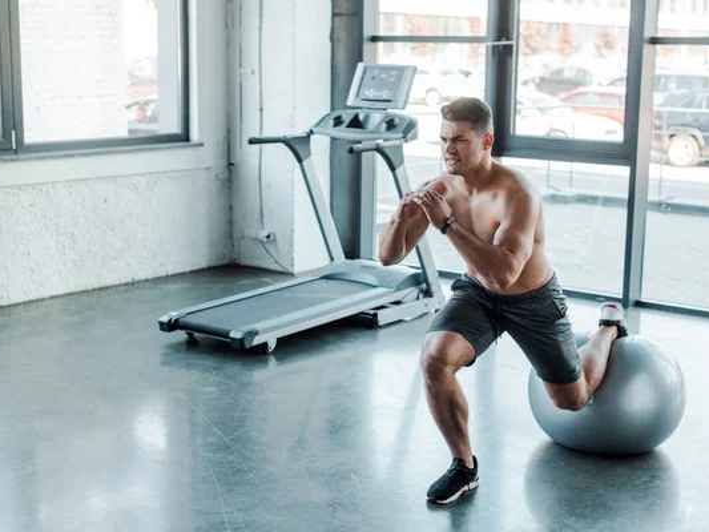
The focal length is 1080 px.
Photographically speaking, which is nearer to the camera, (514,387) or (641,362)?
(641,362)

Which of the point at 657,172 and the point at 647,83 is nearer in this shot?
the point at 647,83

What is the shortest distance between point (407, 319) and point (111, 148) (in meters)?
2.15

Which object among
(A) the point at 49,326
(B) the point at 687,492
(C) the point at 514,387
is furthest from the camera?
(A) the point at 49,326

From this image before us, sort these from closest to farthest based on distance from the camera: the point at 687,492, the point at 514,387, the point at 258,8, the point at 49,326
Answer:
1. the point at 687,492
2. the point at 514,387
3. the point at 49,326
4. the point at 258,8

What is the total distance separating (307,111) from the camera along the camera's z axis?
7012 mm

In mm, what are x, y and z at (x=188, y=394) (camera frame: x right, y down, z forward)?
(-713, 550, 4622)

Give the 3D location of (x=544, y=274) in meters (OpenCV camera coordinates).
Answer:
(0.63, 0.03, 3.55)

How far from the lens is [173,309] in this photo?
242 inches

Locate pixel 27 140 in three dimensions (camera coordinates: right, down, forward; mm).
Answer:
(-1891, -726, 6234)

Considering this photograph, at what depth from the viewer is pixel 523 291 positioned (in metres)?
3.51

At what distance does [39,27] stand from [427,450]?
3654 mm

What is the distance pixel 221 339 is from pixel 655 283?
2.94 metres

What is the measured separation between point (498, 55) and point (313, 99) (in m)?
1.27

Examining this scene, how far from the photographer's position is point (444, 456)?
3933 millimetres

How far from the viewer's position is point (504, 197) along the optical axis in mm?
3411

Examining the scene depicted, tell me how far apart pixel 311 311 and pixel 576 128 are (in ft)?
6.63

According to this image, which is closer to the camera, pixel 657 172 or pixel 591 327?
pixel 591 327

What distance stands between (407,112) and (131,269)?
209 cm

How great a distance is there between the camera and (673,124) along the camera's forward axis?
6.75 m

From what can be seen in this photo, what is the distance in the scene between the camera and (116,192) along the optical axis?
6639mm

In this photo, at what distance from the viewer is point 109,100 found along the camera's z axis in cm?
667

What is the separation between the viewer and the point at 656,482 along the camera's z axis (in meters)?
3.69
